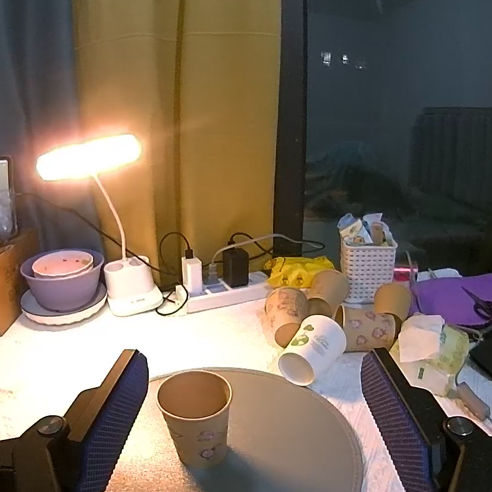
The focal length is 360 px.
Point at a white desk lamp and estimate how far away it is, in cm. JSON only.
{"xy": [130, 289], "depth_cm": 65.3}
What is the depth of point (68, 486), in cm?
5.8
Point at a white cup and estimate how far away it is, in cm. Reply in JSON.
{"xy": [319, 342], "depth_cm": 44.8}
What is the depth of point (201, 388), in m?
0.345
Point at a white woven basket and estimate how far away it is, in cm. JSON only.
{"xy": [368, 265], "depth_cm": 64.2}
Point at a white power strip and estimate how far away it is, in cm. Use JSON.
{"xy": [218, 294], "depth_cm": 66.2}
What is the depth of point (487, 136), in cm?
89.3
